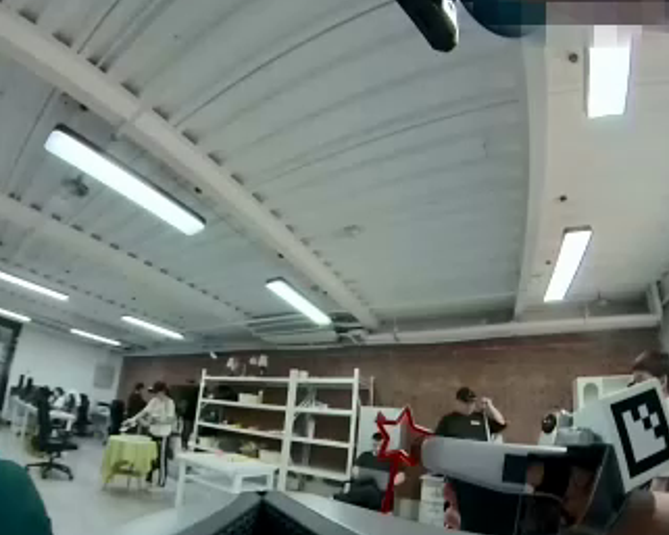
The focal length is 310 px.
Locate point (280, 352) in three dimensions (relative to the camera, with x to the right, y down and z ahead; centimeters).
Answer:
(-89.5, 144.5, 515.1)

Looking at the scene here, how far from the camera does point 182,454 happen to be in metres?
2.335

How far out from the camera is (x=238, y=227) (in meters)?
2.882

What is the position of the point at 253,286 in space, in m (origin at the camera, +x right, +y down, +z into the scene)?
(-1.056, 0.230, 4.045)

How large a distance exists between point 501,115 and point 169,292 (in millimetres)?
4033

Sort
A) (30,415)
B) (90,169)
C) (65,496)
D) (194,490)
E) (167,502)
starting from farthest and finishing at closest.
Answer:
(30,415) → (194,490) → (167,502) → (65,496) → (90,169)

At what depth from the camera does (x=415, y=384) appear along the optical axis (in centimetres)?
417.9

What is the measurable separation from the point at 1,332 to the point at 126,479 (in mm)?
4101

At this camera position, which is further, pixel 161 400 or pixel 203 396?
pixel 203 396

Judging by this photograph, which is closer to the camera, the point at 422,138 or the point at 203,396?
the point at 422,138

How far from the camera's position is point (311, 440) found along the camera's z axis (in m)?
3.976

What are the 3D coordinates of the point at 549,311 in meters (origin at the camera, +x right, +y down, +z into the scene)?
(2.830, 0.457, 3.918)

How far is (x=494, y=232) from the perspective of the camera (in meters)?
2.779

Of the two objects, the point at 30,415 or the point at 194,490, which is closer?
the point at 194,490

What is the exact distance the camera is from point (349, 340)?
4745 mm

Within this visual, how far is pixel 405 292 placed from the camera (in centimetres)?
399.3

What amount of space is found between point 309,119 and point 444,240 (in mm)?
1678

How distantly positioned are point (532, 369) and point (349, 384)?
2.415 metres

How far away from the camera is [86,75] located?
4.363 feet

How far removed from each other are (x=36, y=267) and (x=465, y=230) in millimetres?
5612

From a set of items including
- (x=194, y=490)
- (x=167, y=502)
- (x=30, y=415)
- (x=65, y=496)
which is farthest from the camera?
(x=30, y=415)

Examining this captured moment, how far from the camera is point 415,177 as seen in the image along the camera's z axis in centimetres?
231.9

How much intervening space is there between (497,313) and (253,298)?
3.414 metres
